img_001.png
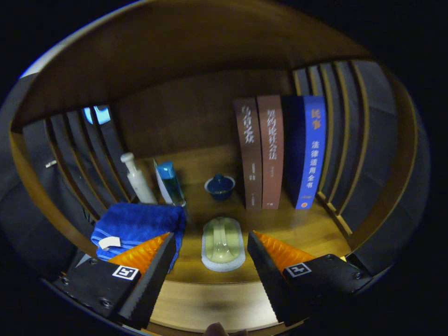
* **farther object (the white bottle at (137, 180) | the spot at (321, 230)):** white bottle at (137, 180)
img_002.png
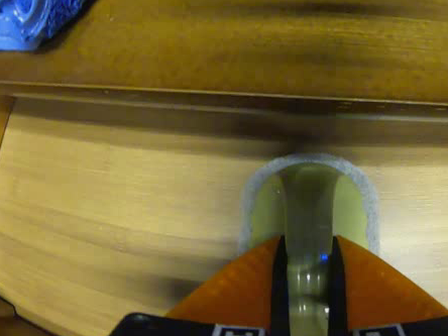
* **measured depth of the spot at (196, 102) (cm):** 9
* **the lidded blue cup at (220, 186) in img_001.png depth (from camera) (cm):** 37
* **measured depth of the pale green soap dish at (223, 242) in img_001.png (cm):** 21
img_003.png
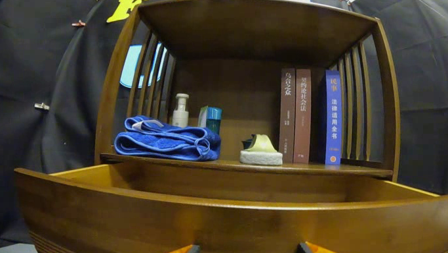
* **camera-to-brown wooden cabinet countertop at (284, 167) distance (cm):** 31
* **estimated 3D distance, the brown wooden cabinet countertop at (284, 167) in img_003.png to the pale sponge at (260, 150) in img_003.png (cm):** 6
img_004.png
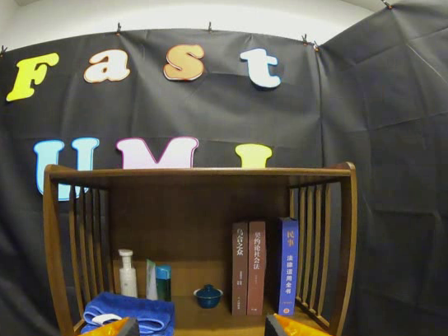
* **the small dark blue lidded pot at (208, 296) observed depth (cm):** 60
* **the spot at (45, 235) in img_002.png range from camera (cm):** 22
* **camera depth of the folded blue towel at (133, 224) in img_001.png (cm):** 24
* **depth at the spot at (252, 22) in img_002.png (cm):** 9
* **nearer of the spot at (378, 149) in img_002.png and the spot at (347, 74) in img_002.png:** spot at (347, 74) in img_002.png
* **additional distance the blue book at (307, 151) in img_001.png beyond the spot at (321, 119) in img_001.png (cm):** 4
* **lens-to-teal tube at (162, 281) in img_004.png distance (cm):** 59
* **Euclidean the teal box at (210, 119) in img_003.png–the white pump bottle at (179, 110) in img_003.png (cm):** 9
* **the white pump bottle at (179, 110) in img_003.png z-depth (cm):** 57
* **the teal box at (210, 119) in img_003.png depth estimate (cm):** 55
